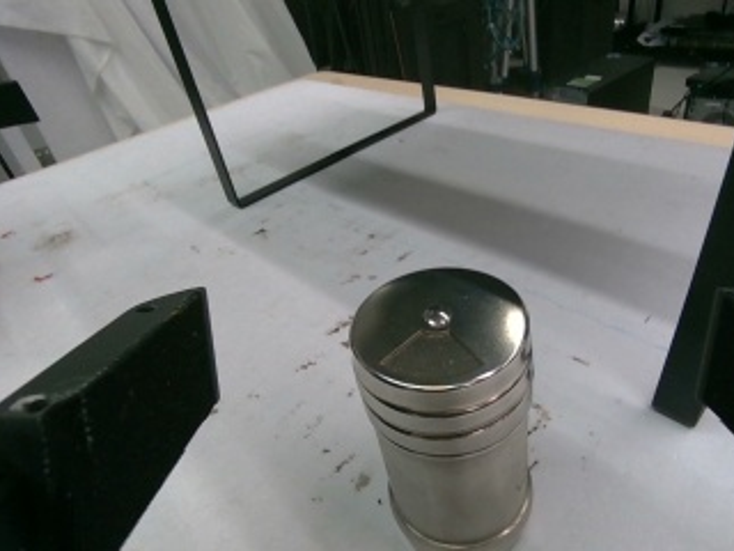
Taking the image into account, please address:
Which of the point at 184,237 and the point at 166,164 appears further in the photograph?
the point at 166,164

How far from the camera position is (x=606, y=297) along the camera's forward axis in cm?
21.8

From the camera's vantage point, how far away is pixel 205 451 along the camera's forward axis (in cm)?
19.3

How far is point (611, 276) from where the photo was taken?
0.229 m

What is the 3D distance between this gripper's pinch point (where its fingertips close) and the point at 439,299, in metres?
0.004

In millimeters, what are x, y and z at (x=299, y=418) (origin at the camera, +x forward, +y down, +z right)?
(197, 56, -26)

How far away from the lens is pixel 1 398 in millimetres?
241

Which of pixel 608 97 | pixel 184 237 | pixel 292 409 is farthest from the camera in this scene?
pixel 608 97

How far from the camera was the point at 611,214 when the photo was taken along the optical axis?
0.892 ft

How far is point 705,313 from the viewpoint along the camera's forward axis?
133 millimetres

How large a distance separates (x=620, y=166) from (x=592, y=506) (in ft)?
0.792

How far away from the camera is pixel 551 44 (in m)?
2.181

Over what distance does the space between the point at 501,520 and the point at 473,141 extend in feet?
1.040

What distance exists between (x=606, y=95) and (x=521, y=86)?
3.317 feet

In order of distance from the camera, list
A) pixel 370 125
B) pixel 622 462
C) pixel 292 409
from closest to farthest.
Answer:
pixel 622 462, pixel 292 409, pixel 370 125

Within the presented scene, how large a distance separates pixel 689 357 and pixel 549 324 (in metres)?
0.070

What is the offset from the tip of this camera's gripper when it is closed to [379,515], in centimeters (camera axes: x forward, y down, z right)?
(4.7, 7.0, -1.4)

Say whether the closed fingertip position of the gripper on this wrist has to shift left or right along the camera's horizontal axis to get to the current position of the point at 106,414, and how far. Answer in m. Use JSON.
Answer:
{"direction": "left", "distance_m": 0.050}

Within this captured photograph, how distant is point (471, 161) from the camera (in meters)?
0.360

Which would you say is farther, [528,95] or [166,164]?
[528,95]

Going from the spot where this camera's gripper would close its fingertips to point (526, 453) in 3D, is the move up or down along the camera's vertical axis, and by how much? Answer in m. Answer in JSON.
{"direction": "down", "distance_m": 0.040}

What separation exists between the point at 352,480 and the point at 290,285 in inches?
4.93

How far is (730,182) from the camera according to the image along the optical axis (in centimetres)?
11.2

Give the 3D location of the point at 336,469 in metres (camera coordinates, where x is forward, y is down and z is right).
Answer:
(0.175, 0.067, -0.010)

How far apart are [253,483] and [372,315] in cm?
9.8

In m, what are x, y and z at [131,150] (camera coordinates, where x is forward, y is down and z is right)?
(0.516, -0.125, -0.232)

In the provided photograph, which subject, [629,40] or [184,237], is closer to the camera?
[184,237]
